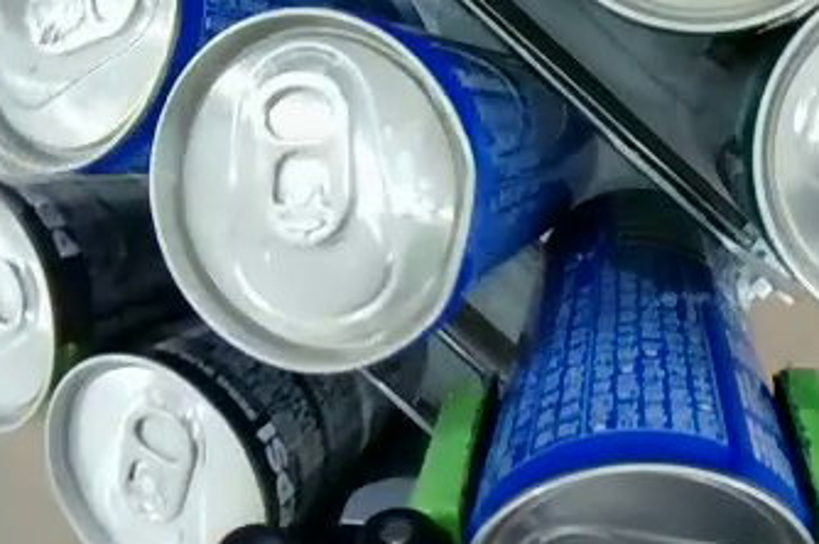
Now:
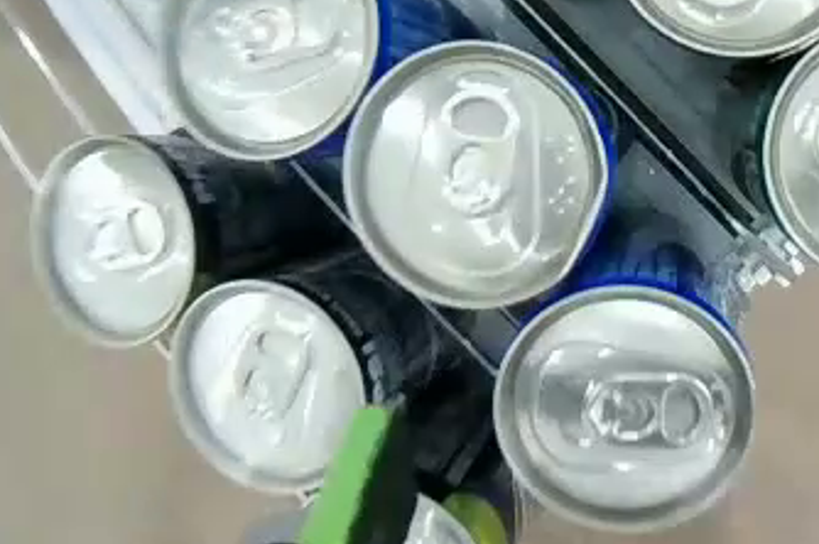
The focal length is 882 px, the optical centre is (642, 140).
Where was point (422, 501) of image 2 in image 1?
out of view
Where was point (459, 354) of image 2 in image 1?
[398, 413]
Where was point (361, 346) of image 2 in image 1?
[256, 431]
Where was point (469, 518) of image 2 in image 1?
out of view
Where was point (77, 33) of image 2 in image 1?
out of view
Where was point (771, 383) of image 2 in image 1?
hidden
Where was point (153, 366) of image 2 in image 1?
hidden
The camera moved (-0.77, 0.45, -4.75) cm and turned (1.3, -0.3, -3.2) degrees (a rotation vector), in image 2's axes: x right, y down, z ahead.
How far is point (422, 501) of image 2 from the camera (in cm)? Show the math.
In image 1: out of view, so can't triangulate
Depth by eye ≈ 18.7 cm
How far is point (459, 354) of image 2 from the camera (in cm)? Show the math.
In image 1: (398, 413)
Lens distortion: too large to triangulate
Depth by eye ≈ 24.9 cm
